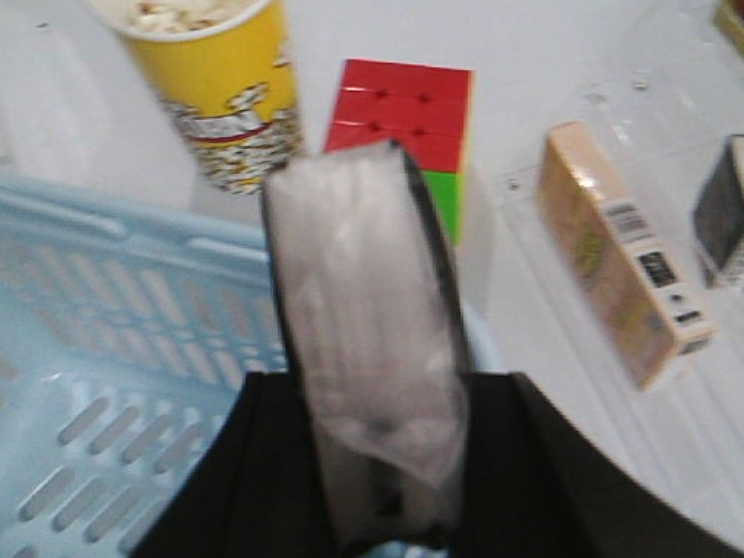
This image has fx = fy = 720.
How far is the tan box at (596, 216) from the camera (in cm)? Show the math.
True span ≈ 15.4 cm
Endpoints: (548, 132), (676, 356)
Span in the image = √((676 − 548)² + (356 − 132)²) = 258 px
Depth = focal length × true span ÷ span in the image = 720 × 15.4 ÷ 258 = 43.0 cm
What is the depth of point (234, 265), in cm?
31.3
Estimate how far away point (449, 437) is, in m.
0.095
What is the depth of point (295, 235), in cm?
9.7
